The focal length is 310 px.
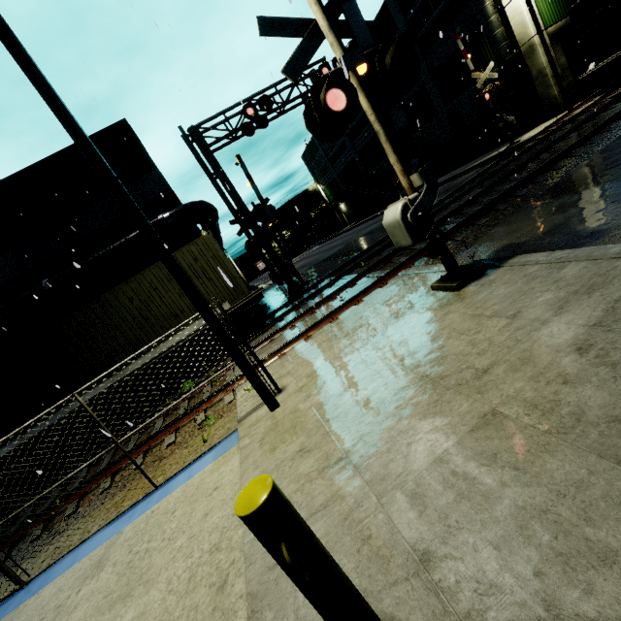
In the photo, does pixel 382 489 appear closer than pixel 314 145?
Yes

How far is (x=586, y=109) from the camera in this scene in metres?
14.9

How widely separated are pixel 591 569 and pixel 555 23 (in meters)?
29.6

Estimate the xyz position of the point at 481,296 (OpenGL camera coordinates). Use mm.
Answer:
(2512, 206, -4555)

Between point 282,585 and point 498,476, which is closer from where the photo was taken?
point 498,476

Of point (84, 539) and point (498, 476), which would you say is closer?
point (498, 476)

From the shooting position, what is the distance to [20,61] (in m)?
3.97

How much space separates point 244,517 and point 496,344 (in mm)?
3131

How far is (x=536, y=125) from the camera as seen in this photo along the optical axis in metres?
21.9

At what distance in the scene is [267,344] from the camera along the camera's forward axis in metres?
9.60

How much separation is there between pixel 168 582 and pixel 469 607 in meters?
3.02

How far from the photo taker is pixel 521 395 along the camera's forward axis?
263 centimetres

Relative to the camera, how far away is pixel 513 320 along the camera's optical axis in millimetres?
3604

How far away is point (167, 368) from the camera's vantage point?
10.9m

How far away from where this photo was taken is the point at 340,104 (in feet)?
14.8

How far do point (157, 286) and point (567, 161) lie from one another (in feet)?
44.1

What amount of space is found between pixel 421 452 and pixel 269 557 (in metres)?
1.57

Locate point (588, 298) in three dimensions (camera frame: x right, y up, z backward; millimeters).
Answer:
(2882, 126, -3219)

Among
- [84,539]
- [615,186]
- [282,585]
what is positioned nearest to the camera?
[282,585]

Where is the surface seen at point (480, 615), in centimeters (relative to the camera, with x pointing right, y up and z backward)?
(87, -156, -158)

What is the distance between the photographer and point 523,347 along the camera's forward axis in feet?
10.2

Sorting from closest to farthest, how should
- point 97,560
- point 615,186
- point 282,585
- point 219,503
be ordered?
point 282,585 < point 219,503 < point 97,560 < point 615,186

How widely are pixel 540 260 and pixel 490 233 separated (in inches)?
148
